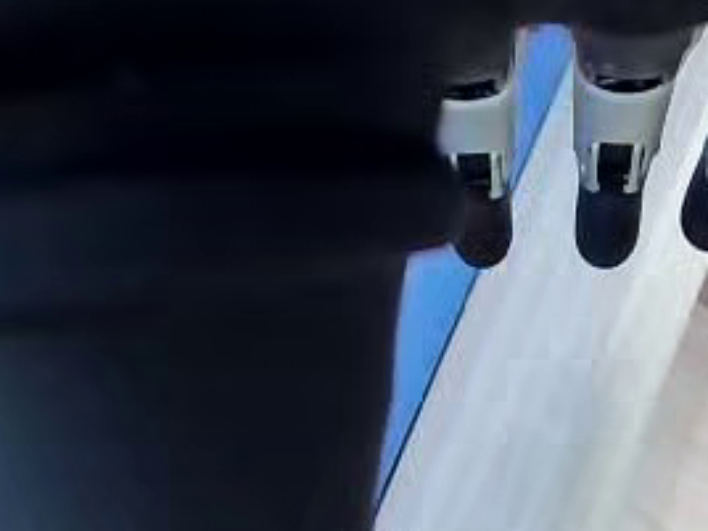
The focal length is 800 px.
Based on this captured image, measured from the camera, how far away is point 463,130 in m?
0.139

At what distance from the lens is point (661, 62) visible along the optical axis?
0.127 metres

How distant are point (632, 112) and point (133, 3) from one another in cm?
11.2

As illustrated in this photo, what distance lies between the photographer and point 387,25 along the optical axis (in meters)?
0.059

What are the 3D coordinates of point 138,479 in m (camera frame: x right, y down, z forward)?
(-0.016, 0.016, 0.059)

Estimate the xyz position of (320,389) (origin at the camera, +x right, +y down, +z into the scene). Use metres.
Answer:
(-0.003, 0.010, 0.062)

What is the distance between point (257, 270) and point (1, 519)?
0.027m

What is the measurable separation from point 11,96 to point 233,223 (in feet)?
0.048

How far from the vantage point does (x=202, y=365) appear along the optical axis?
0.058 meters

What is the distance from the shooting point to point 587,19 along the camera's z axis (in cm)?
7.9

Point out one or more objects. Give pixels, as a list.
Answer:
- folder [413, 355]

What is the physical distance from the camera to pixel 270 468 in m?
0.061

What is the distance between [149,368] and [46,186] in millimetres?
13

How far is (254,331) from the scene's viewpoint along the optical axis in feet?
0.191

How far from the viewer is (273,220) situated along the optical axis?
0.056 m
